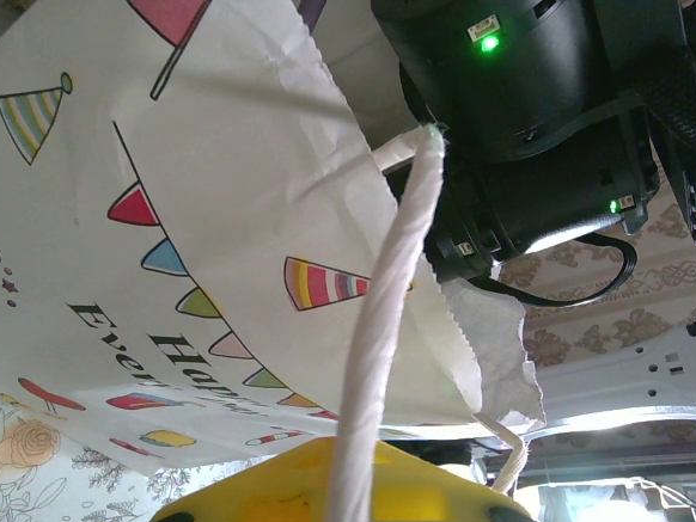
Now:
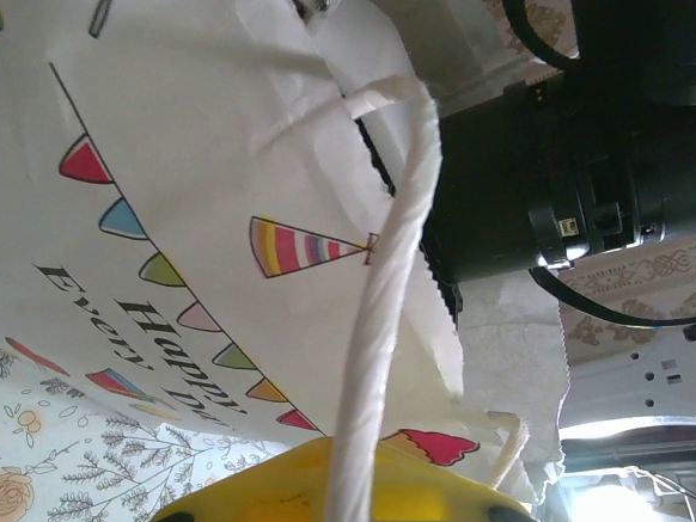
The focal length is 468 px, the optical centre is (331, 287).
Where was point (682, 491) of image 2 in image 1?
[689, 504]
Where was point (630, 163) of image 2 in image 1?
moved
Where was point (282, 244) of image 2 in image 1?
moved
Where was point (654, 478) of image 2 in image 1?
[660, 489]
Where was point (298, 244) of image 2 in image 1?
moved
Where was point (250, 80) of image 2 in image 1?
moved
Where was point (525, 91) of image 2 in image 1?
moved
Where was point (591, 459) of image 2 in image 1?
[596, 468]
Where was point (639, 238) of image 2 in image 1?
moved
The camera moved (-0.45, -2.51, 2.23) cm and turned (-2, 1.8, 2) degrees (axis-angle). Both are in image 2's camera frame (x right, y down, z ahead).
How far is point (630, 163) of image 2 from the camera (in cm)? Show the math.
Same point in image 1: it moved, so can't triangulate
Depth ≈ 12.0 cm
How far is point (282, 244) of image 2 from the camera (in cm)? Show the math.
Same point in image 1: it moved, so can't triangulate
Depth ≈ 9.4 cm
